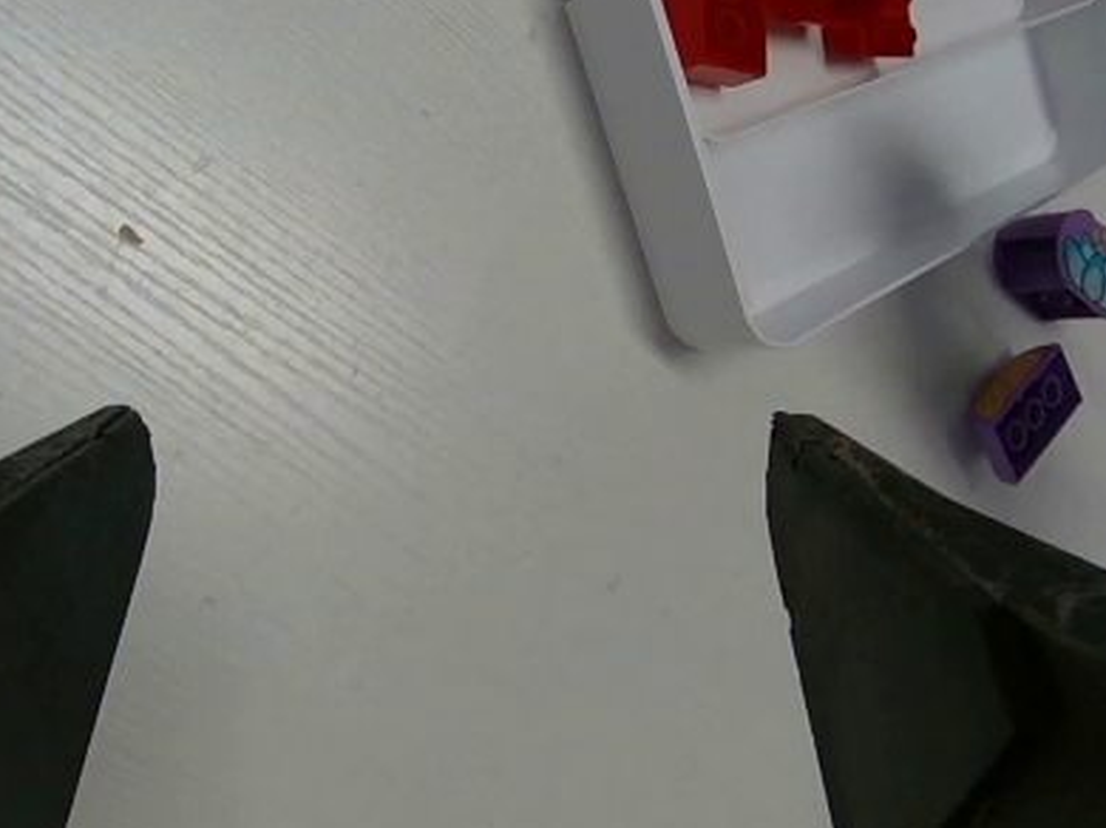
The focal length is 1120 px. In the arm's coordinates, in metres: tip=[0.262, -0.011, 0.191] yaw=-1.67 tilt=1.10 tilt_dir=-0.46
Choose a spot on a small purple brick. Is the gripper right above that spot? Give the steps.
Small purple brick: pixel (1030, 398)
Going straight down, the gripper lands at: (99, 426)
Gap right in the picture: about 0.384 m
Gap up in the picture: about 0.011 m
Picture right, in the arm's axes = (cos(yaw), sin(yaw)) = (cos(-1.67), sin(-1.67)) = (-0.099, -0.995)
Picture up, in the arm's axes = (-sin(yaw), cos(yaw)) = (0.995, -0.099)
Move = gap right * picture right + gap up * picture up = 0.384 * (-0.099, -0.995) + 0.011 * (0.995, -0.099) = (-0.027, -0.383) m
Target = tip + move = (0.262, -0.011) + (-0.027, -0.383) = (0.235, -0.394) m
Distance to move = sqrt((-0.027)^2 + (-0.383)^2) = 0.384 m
Lined up (within 0.02 m)? 0.384 >= 0.02, so no
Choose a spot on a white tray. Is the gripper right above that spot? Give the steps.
White tray: pixel (795, 194)
Going straight down, the gripper lands at: (99, 426)
Gap right in the picture: about 0.259 m
Gap up in the picture: about 0.090 m
Picture right, in the arm's axes = (cos(yaw), sin(yaw)) = (cos(-1.67), sin(-1.67)) = (-0.099, -0.995)
Picture up, in the arm's axes = (-sin(yaw), cos(yaw)) = (0.995, -0.099)
Move = gap right * picture right + gap up * picture up = 0.259 * (-0.099, -0.995) + 0.090 * (0.995, -0.099) = (0.064, -0.267) m
Target = tip + move = (0.262, -0.011) + (0.064, -0.267) = (0.326, -0.278) m
Distance to move = sqrt(0.064^2 + (-0.267)^2) = 0.275 m
Lined up (within 0.02 m)? 0.275 >= 0.02, so no
